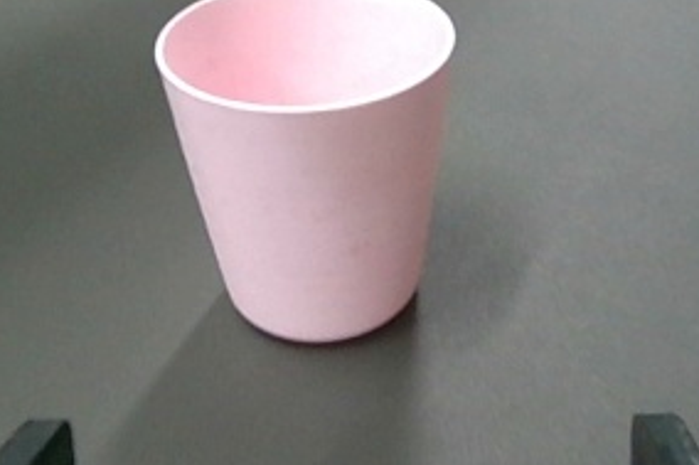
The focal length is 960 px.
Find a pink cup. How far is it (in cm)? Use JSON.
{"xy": [308, 79], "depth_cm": 28.1}
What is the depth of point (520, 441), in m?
0.233
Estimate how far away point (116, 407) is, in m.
0.244
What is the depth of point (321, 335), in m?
0.260
